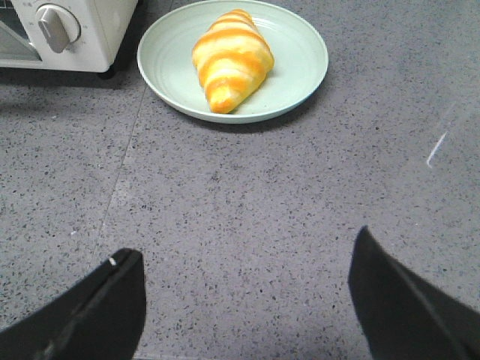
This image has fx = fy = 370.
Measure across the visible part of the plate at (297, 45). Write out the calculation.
True size ≈ 19.4 cm
Edges: (137, 61), (328, 61)
Apparent size = 328 - 137 = 191 px
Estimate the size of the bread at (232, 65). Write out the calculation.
True size ≈ 8.3 cm
Edges: (210, 27), (250, 94)
Apparent size = √((250 - 210)² + (94 - 27)²) = 78 px
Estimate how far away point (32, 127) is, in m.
0.355
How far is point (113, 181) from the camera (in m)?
0.320
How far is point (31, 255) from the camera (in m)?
0.279
